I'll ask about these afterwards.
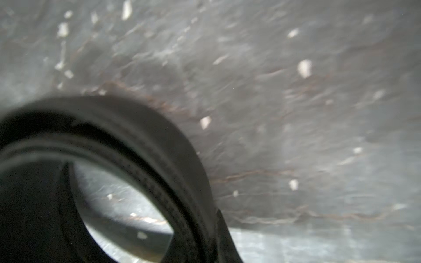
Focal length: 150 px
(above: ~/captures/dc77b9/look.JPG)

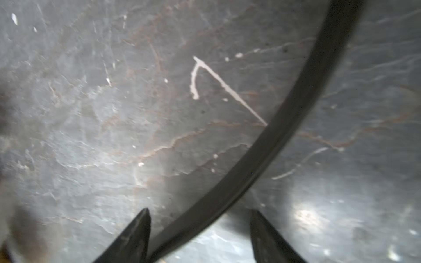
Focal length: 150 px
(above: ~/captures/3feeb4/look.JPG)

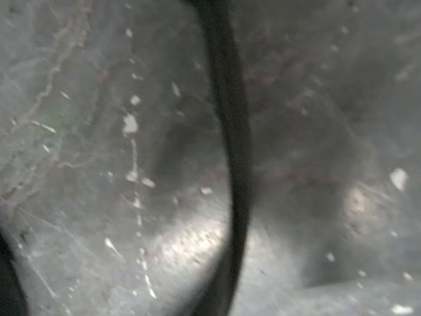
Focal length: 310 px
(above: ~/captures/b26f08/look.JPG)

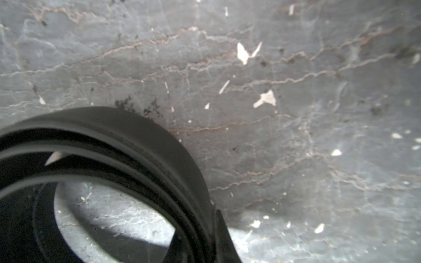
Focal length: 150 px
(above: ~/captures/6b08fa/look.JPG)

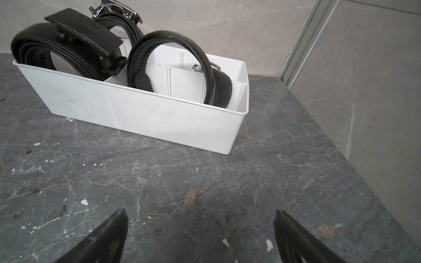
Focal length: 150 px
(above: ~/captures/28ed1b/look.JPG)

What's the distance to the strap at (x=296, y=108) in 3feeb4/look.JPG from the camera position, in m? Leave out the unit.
0.081
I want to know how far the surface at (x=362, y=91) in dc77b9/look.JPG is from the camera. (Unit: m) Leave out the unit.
0.065
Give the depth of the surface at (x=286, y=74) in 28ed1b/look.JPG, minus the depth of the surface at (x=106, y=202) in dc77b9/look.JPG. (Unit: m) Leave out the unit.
0.358
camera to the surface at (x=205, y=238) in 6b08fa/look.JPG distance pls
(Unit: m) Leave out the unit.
0.065
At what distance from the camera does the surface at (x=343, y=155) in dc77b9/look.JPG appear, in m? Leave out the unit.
0.074
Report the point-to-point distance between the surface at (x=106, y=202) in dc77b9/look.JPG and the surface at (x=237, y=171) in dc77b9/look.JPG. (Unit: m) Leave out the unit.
0.095
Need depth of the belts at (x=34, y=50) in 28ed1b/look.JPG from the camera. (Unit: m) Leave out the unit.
0.180
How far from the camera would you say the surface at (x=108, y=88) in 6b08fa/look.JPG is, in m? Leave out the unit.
0.086
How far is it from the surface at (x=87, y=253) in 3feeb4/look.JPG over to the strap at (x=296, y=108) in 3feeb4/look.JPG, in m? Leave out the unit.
0.223
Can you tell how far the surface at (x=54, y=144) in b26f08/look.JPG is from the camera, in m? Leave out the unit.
0.110
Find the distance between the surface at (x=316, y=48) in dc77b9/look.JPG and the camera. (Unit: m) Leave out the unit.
0.063
